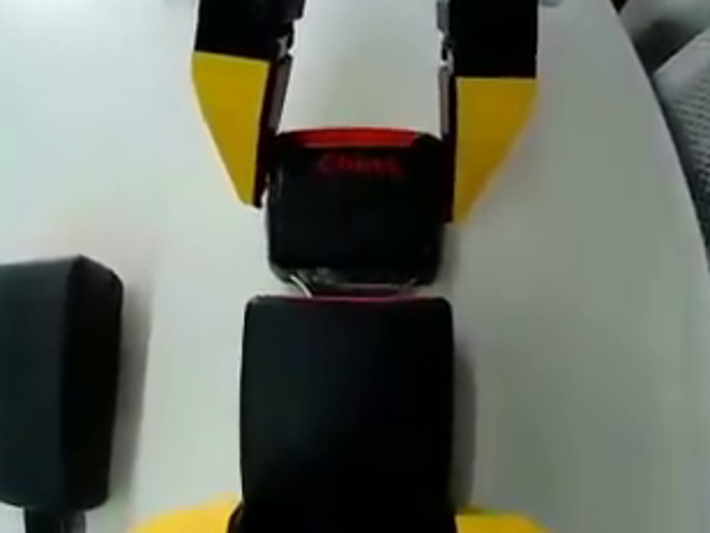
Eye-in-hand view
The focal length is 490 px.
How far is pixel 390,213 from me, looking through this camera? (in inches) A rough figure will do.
around 5 in

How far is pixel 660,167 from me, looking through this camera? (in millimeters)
around 156 mm

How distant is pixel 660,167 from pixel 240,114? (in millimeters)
around 149 mm

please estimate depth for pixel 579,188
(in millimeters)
around 153 mm

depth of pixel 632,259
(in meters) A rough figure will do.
around 0.14 m

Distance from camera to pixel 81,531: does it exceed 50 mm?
yes

